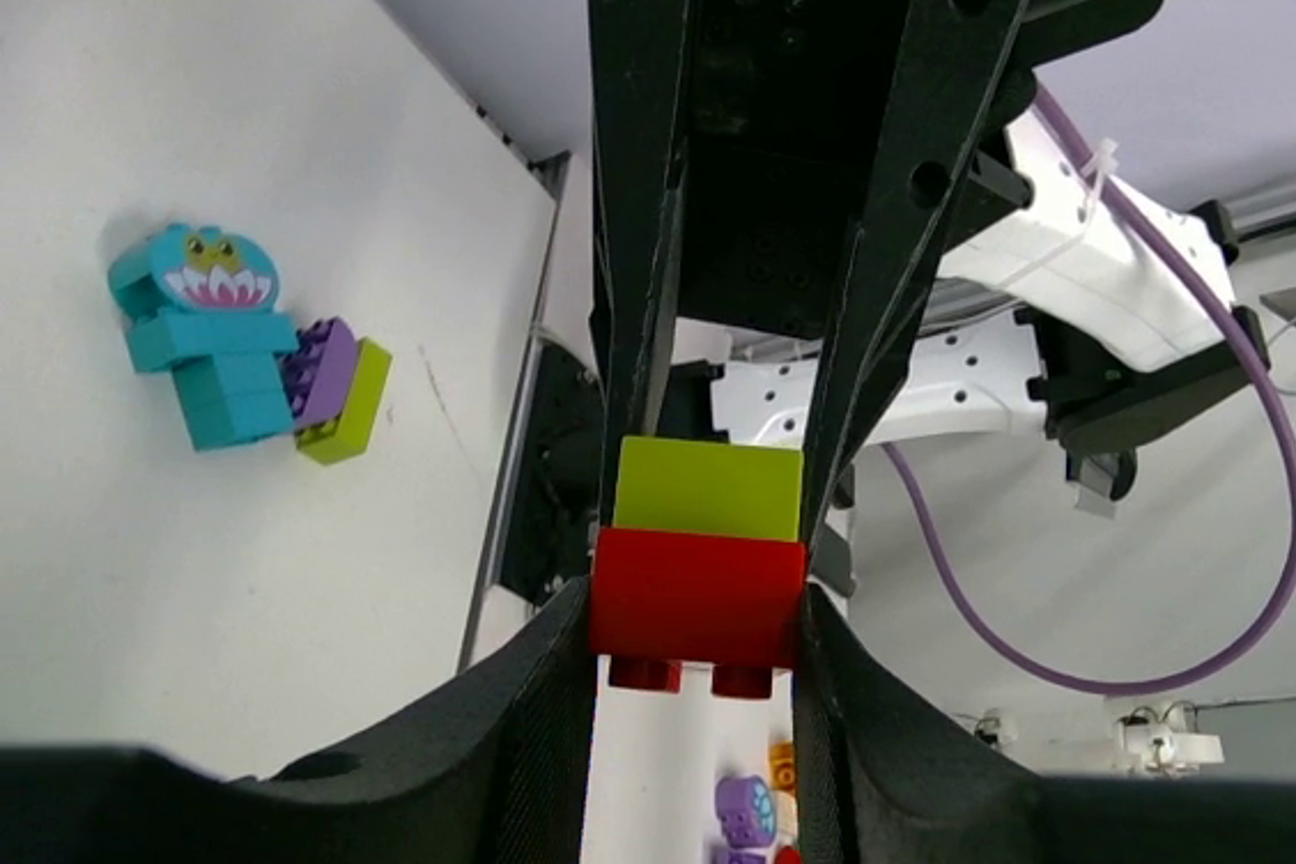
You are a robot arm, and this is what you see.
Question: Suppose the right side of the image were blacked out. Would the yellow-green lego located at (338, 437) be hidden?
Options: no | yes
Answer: no

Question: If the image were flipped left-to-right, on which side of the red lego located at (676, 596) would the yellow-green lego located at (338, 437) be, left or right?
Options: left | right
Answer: right

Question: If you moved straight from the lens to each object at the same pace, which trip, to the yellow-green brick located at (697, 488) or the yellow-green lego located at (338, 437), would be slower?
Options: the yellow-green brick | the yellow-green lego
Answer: the yellow-green lego

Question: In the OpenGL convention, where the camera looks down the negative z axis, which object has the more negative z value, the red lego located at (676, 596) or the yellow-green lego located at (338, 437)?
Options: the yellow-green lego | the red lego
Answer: the yellow-green lego

